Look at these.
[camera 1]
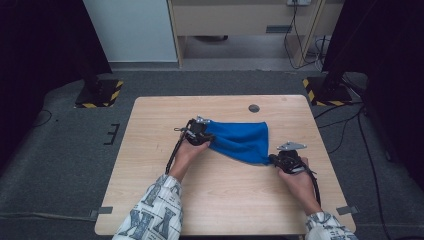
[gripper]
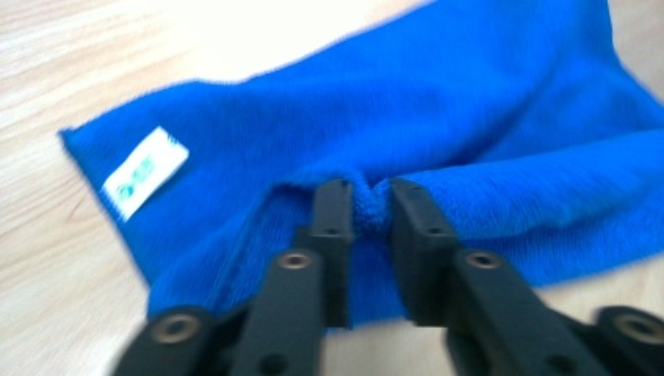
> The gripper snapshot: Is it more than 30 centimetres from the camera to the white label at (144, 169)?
No.
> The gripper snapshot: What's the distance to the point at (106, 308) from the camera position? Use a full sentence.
The camera is separated from the point at (106, 308) by 12.3 centimetres.
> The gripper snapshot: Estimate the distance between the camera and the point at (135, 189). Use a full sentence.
Measured from the camera, the point at (135, 189) is 12.5 centimetres away.
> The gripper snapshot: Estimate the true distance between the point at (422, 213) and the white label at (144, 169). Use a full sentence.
The distance separating the point at (422, 213) and the white label at (144, 169) is roughly 10.5 centimetres.
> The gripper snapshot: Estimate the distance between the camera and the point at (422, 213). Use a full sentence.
Relative to the camera, the point at (422, 213) sits at a depth of 8.5 centimetres.
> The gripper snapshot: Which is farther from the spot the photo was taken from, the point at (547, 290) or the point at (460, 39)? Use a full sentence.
Checking the point at (547, 290) against the point at (460, 39), the farther from the camera turns out to be the point at (460, 39).
